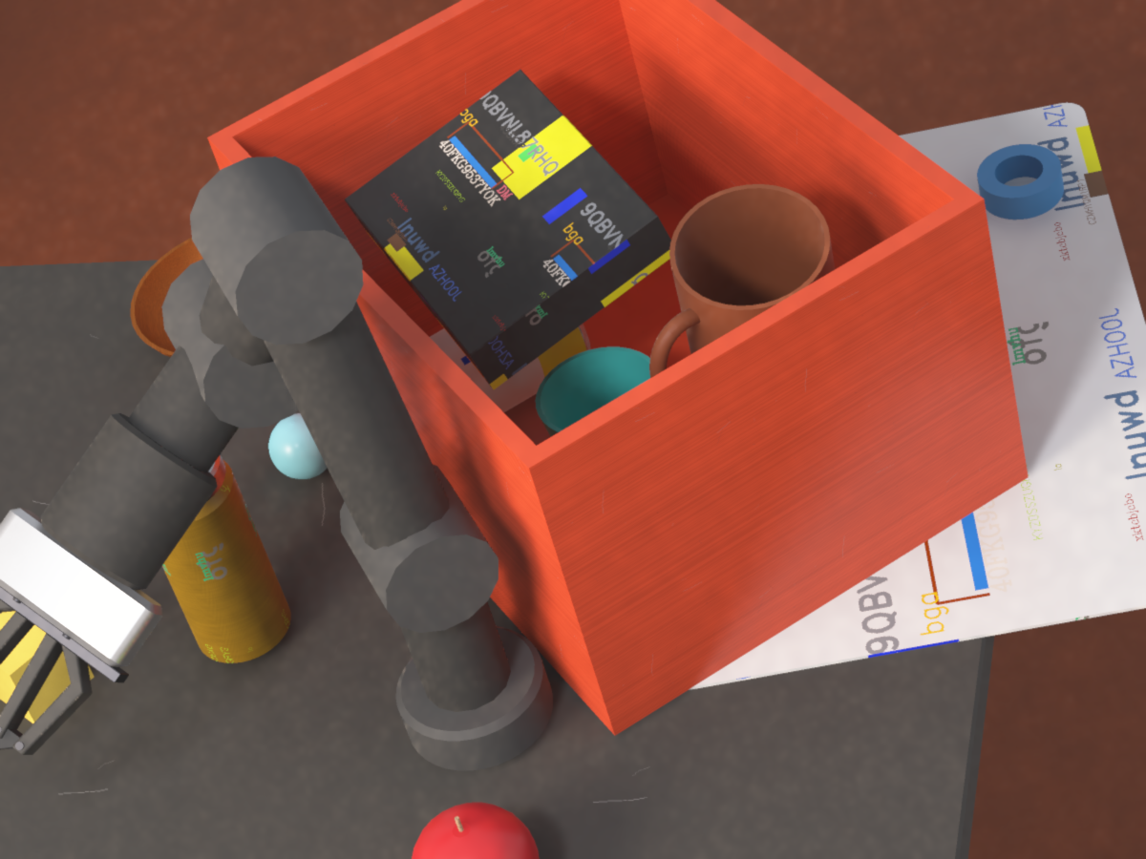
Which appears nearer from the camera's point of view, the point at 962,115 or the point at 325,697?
the point at 325,697

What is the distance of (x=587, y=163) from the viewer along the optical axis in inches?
69.70

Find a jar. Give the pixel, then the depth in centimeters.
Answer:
[227, 578], 174.2 centimeters

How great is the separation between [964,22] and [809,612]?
1684mm

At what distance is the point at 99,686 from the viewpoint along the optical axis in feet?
5.93

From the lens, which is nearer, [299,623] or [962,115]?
[299,623]

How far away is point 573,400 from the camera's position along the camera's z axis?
1.82 m

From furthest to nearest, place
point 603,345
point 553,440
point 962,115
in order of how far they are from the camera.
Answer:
1. point 962,115
2. point 603,345
3. point 553,440

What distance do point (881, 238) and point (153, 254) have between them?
5.558 ft

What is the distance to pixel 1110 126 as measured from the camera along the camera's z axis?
10.141 ft

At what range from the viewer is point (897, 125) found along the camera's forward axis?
3170 mm

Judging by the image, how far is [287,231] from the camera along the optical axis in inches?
55.95

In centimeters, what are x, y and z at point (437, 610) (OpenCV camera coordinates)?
(-7.4, 9.9, 160.5)

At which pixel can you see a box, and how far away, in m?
(510, 227), 1.764 m

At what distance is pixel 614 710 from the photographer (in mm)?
1673

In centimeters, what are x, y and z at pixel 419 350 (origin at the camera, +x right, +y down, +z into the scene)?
(-8.5, -4.4, 162.5)

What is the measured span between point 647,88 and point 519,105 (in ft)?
0.52

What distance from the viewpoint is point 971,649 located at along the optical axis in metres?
1.68

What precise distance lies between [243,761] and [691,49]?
0.53m
